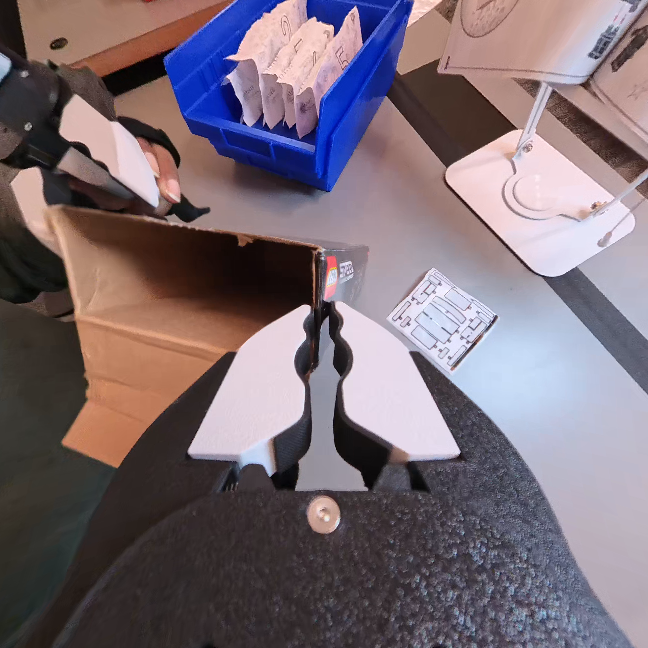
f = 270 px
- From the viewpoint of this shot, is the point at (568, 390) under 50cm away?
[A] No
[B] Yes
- [B] Yes
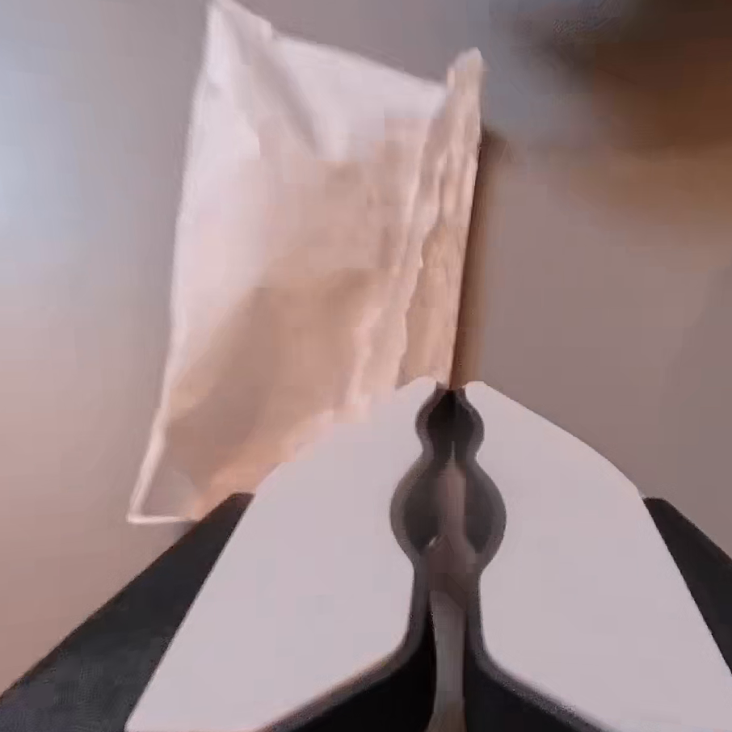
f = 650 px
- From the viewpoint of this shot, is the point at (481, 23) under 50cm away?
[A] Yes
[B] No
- [A] Yes
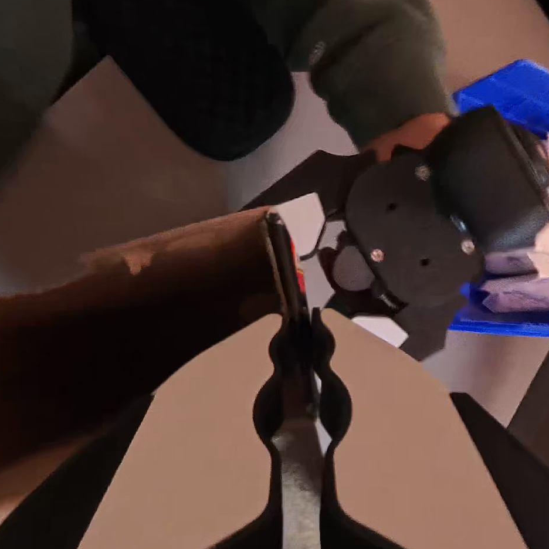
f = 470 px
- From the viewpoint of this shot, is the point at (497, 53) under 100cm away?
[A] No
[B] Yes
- [B] Yes
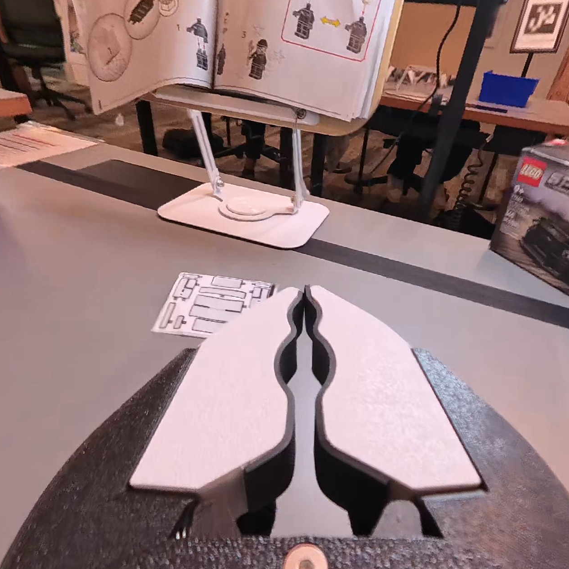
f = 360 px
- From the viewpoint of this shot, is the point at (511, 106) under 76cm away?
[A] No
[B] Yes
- [A] No
